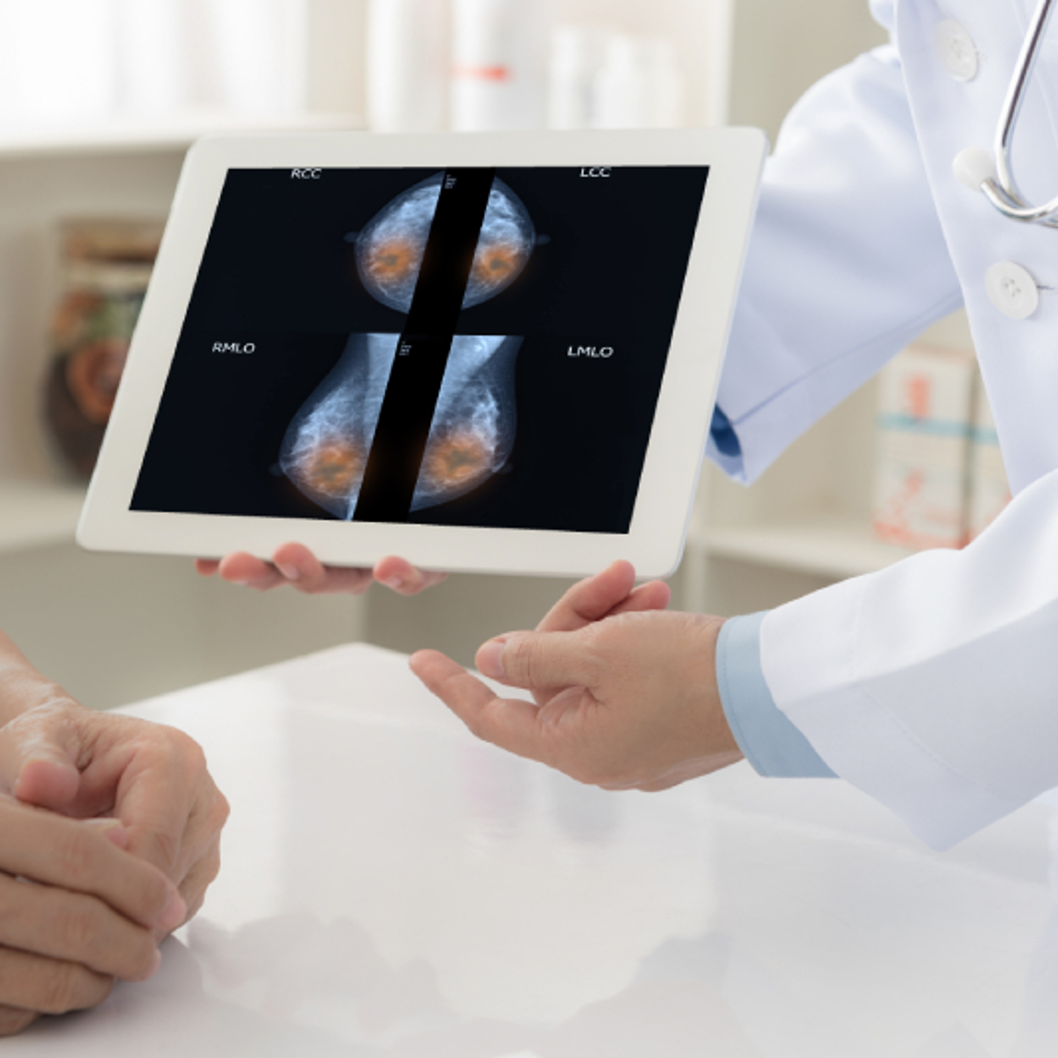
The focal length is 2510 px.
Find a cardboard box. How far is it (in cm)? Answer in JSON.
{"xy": [924, 449], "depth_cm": 174.3}
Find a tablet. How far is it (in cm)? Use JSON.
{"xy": [429, 350], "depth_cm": 95.6}
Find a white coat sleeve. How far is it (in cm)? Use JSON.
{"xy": [830, 261], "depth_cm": 113.5}
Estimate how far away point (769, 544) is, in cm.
181.4
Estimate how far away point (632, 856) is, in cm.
91.4
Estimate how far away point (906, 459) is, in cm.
175.8
